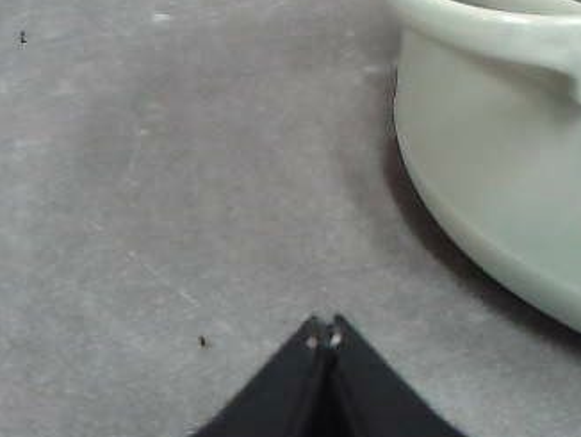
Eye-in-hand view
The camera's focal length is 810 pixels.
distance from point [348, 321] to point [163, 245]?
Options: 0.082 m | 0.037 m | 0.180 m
0.082 m
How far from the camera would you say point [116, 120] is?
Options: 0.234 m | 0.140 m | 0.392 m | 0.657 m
0.392 m
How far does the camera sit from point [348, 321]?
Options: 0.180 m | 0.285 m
0.285 m
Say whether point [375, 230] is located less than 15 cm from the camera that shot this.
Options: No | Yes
No
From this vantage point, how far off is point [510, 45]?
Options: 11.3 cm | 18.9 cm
18.9 cm
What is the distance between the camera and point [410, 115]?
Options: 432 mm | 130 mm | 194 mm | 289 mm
289 mm
